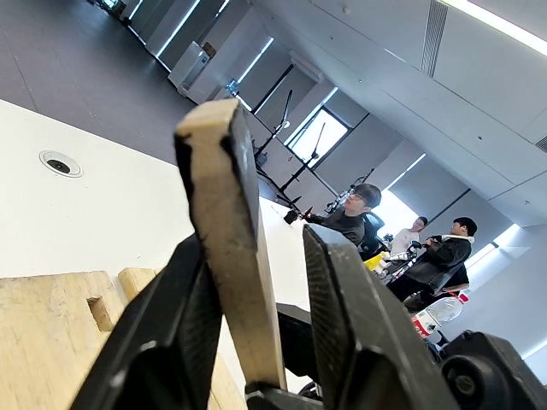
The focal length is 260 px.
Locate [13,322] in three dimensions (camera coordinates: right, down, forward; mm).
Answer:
(-194, 78, 190)

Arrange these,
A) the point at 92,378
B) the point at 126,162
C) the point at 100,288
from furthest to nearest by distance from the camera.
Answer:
1. the point at 126,162
2. the point at 100,288
3. the point at 92,378

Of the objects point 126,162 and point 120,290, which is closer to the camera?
point 120,290

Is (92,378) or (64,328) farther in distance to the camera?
(64,328)

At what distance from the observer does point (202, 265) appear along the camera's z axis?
67mm

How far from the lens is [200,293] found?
0.212 feet

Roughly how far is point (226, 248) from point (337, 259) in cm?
2.8

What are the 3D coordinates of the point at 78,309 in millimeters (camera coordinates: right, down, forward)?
(-175, 82, 233)

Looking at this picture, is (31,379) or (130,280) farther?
(130,280)

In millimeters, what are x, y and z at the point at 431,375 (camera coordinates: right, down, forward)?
(33, 33, 54)

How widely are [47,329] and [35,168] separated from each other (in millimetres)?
270

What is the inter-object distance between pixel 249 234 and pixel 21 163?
0.446 m

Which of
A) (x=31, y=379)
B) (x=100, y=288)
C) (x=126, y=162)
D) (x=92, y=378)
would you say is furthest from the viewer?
(x=126, y=162)

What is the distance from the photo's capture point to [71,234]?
1.082ft

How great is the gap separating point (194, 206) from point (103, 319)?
0.838ft

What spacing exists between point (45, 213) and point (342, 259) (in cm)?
39.8

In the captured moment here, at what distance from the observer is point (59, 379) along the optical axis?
184mm

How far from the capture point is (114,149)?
548mm

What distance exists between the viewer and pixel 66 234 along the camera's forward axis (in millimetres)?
324

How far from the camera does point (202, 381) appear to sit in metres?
0.067

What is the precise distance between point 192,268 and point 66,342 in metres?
0.220

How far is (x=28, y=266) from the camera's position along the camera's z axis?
26.2cm

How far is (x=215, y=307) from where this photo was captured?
77mm
